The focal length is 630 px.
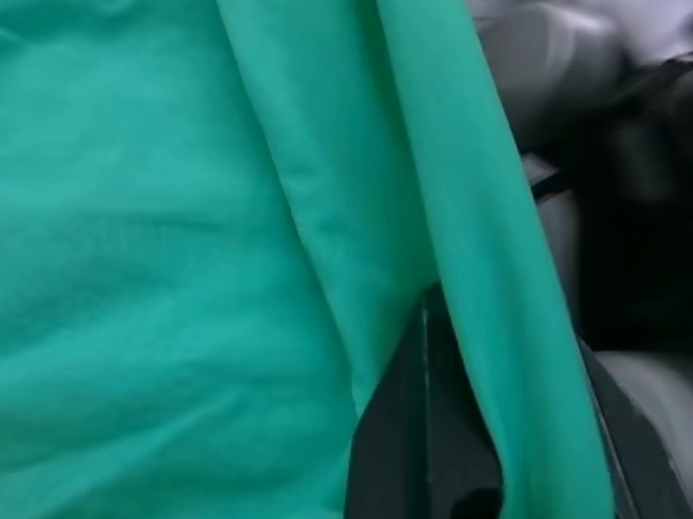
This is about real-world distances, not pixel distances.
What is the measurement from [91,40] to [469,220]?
0.327 ft

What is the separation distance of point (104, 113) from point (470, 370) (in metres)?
0.090

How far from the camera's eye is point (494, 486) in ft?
0.202

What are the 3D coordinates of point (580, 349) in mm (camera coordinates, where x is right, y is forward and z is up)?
(26, 68, -10)

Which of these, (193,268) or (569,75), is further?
(569,75)

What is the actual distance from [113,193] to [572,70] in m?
0.324

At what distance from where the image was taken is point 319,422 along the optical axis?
0.094 m

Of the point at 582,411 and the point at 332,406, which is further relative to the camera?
the point at 332,406

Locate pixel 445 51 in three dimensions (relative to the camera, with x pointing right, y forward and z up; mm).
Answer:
(12, 77, 26)

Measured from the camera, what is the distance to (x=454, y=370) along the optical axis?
7.1cm

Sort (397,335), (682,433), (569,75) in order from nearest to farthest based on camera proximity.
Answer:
(397,335) < (682,433) < (569,75)

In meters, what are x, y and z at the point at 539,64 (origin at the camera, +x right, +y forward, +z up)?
(0.117, 0.367, 0.118)

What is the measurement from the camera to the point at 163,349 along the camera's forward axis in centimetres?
9.5

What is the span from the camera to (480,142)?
0.073 m

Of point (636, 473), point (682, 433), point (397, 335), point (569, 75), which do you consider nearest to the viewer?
point (636, 473)

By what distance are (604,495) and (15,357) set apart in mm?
82

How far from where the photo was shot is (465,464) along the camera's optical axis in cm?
6.3

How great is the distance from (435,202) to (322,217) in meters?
0.026

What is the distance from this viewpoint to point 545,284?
0.068 m

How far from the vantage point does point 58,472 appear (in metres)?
0.091

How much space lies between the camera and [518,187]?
0.233ft

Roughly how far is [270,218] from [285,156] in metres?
0.012

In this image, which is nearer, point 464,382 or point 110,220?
point 464,382
